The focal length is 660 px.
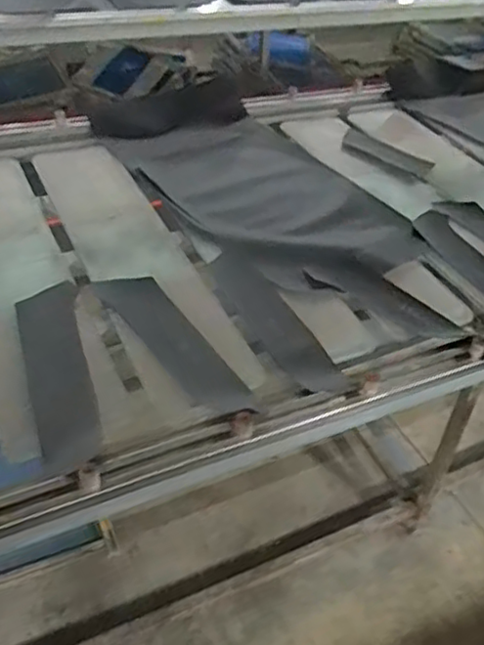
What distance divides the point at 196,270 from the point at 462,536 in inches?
39.80

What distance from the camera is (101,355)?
1094mm

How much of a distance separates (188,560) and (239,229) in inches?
33.53

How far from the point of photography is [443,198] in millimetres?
1602

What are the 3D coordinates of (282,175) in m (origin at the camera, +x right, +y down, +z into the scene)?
(0.096, -0.352, 1.570)

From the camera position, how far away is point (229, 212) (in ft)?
4.812

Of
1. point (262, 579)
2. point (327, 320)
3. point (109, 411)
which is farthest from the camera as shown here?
point (262, 579)

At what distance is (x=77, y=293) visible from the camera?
3.912ft

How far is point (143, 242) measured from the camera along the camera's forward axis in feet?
4.307

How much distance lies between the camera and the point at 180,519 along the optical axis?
171.3 centimetres

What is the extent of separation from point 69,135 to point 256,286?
2.244 feet

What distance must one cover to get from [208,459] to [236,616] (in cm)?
79.1

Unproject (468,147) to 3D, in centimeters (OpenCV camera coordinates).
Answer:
(66.7, -51.7, 190.3)

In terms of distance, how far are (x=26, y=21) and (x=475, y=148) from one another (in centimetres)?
142.1

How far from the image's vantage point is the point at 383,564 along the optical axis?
1.643 metres

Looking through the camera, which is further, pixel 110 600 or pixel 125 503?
pixel 110 600

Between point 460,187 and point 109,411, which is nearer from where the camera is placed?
point 109,411

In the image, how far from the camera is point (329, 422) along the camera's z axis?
1.009m

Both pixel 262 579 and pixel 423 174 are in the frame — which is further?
pixel 423 174

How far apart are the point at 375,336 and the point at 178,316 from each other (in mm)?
360

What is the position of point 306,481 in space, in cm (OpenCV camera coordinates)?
(17.5, 43.0, 177.6)

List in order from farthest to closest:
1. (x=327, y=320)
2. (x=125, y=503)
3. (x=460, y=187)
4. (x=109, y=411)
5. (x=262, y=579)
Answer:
(x=460, y=187) → (x=262, y=579) → (x=327, y=320) → (x=109, y=411) → (x=125, y=503)

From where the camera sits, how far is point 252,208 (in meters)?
1.480
